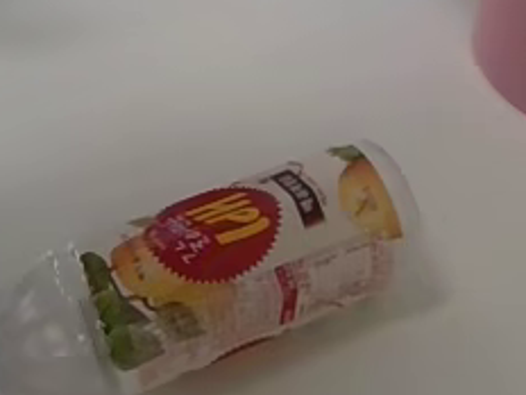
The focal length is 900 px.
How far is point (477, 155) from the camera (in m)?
0.475
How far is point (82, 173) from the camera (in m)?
0.471
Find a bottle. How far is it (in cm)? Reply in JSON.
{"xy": [187, 284], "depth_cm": 35.1}
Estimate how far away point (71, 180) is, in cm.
46.8
